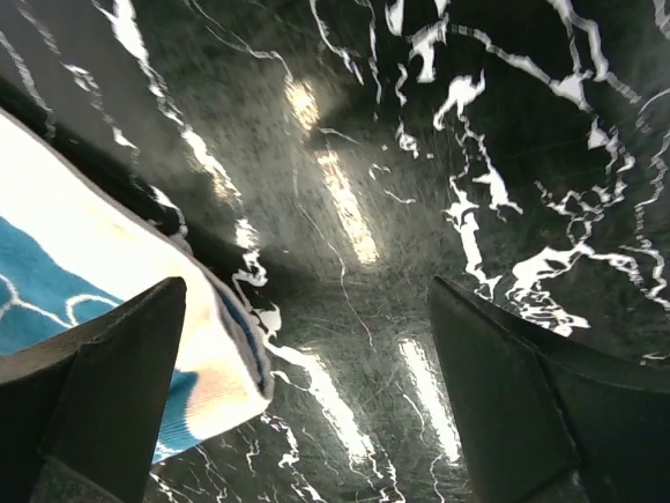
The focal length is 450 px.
The left/right gap between the gripper fingers and the towel at pixel x=41, y=253 measures 14.6 centimetres to the left.
The forward distance from the fingertips along the gripper's pointing direction to the towel at pixel x=41, y=253 is 6.8 centimetres.
